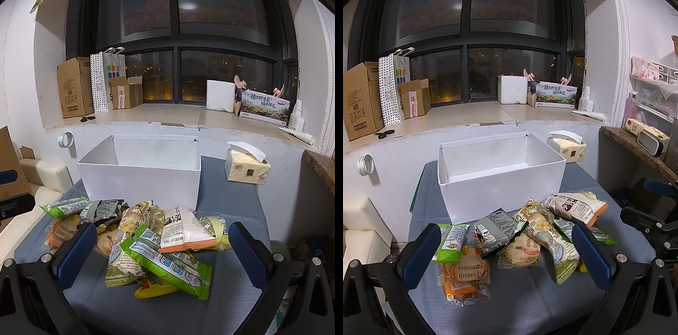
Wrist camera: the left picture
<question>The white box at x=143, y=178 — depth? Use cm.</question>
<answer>Approximately 32.3cm.</answer>
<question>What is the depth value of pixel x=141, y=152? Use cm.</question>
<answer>Approximately 52.0cm.</answer>
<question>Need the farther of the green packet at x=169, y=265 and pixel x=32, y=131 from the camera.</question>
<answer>Pixel x=32, y=131.</answer>
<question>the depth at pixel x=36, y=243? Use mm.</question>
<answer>Approximately 247mm.</answer>
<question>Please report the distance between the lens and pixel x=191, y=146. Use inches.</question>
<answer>Approximately 19.1in.</answer>
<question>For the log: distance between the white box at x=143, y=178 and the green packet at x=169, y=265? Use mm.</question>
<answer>Approximately 183mm.</answer>
